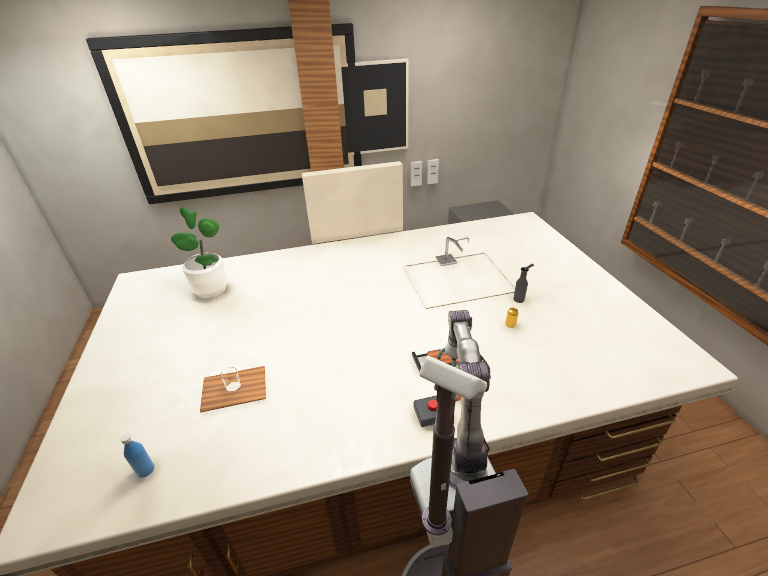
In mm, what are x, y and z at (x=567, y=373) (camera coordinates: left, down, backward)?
(-901, 420, -2099)

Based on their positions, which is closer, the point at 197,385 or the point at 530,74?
the point at 197,385

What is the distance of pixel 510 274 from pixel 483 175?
1.960 metres

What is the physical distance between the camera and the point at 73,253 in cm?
384.8

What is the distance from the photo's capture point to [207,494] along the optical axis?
65.22 inches

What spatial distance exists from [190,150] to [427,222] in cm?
235.9

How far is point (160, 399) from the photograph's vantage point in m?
2.046

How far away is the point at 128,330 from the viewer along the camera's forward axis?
2.467 meters

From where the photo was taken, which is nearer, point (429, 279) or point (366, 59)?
point (429, 279)

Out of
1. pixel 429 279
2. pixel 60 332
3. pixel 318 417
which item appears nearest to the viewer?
pixel 318 417

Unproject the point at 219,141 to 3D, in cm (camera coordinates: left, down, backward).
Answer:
(136.4, -121.5, -354.5)

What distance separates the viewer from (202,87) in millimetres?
3295

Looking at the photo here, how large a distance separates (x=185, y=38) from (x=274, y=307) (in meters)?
2.147

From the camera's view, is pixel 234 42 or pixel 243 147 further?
pixel 243 147

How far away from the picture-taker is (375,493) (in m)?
1.940

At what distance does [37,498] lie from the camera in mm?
1665

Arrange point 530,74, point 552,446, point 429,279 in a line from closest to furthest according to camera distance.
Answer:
1. point 552,446
2. point 429,279
3. point 530,74

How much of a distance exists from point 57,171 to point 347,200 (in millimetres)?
2421

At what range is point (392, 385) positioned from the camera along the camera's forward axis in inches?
81.57

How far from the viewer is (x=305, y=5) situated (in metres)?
2.953

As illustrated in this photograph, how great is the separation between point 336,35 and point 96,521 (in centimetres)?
340.7

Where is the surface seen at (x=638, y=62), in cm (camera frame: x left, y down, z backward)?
(-194.5, -172.3, -326.7)

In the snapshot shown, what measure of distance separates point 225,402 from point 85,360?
2.958 feet
